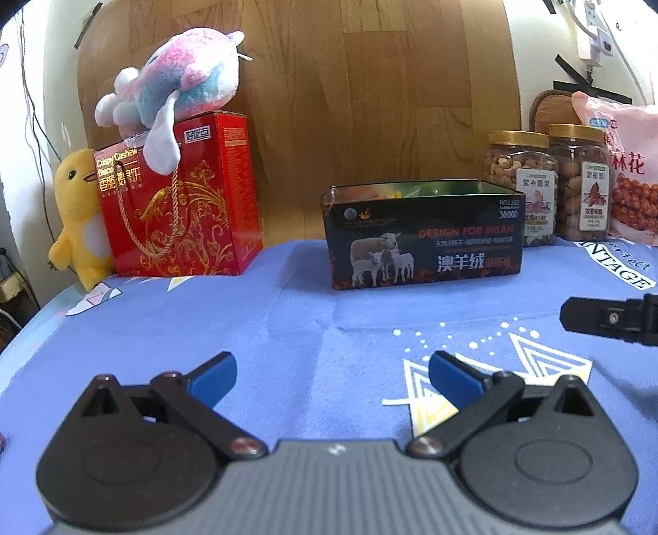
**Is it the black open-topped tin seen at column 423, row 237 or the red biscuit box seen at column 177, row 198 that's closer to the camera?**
black open-topped tin

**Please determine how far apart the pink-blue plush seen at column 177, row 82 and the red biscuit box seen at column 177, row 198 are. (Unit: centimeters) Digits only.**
13.8

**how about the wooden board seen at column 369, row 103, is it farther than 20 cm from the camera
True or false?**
true

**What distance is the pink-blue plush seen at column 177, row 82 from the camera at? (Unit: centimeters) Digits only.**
24.3

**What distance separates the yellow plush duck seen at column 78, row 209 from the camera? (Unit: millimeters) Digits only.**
320

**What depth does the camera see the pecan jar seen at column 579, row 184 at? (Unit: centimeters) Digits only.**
30.2

